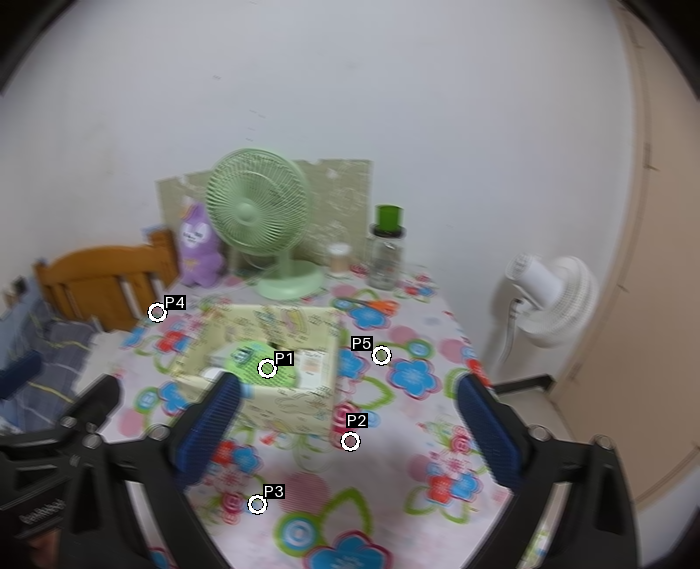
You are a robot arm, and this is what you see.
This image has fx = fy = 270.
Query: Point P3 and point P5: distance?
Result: 11.9 in
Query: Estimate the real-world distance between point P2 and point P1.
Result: 5.6 in
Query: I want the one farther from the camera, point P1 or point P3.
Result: Point P1
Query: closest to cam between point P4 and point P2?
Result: Point P2
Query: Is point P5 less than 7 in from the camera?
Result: Nope
